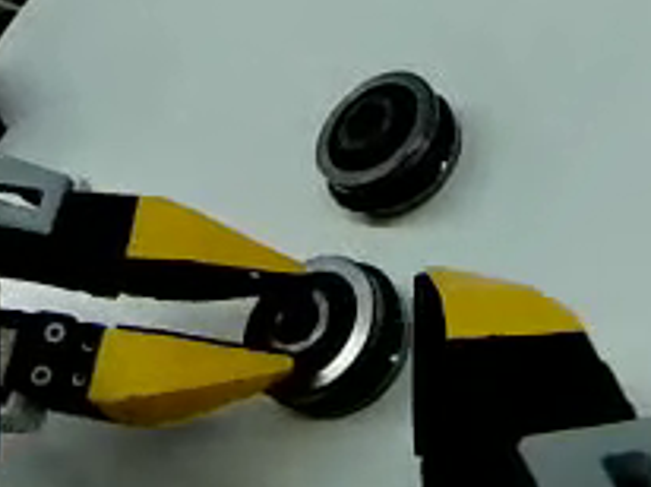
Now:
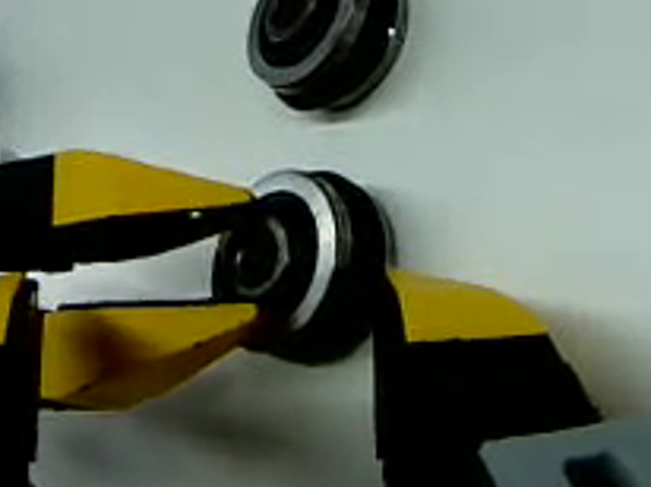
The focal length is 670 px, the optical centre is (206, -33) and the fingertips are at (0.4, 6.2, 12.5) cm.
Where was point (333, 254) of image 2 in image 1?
[366, 331]
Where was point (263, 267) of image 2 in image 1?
[302, 329]
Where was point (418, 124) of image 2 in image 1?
[457, 242]
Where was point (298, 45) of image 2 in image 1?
[367, 156]
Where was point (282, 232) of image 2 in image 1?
[325, 304]
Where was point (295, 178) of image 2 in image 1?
[344, 264]
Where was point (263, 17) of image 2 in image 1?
[338, 125]
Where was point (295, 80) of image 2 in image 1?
[355, 184]
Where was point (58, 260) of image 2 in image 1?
[109, 286]
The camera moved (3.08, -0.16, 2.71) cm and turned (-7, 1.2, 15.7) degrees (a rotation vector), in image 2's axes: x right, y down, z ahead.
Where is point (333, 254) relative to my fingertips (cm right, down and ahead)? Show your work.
In image 1: (366, 331)
Lens distortion: too large to triangulate
Estimated depth ≈ 12.1 cm
Right of the camera ≈ 2.5 cm
Down from the camera ≈ 5.6 cm
Offset = (right, down, depth) - fingertips = (2.5, 5.6, 12.1) - (0.4, 6.2, 12.5) = (2.1, -0.6, -0.4) cm
Between the fingers? maybe
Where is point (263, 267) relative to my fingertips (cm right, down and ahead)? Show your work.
In image 1: (302, 329)
Lens distortion: too large to triangulate
Estimated depth ≈ 13.2 cm
Right of the camera ≈ 1.2 cm
Down from the camera ≈ 6.4 cm
Offset = (right, down, depth) - fingertips = (1.2, 6.4, 13.2) - (0.4, 6.2, 12.5) = (0.8, 0.2, 0.7) cm
Between the fingers? maybe
